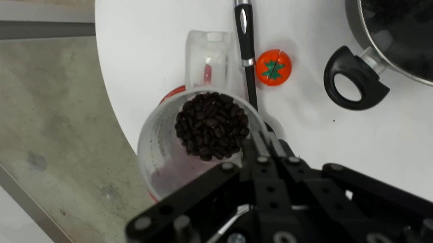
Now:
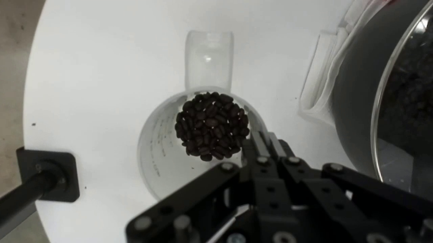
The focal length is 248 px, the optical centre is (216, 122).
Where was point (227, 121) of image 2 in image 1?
moved
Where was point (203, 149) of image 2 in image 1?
moved
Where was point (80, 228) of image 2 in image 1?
[122, 22]
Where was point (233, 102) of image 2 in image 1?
moved
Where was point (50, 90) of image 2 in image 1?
out of view
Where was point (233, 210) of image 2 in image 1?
on the gripper
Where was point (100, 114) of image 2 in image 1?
out of view
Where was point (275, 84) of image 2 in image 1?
out of view
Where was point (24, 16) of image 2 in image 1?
out of view
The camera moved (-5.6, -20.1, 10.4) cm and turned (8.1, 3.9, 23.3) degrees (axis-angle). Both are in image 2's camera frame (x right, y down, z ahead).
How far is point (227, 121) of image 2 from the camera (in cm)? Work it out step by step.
In image 1: it moved, so can't triangulate
Depth by eye ≈ 19.7 cm
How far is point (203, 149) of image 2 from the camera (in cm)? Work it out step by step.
In image 1: it moved, so can't triangulate
Depth by eye ≈ 19.9 cm
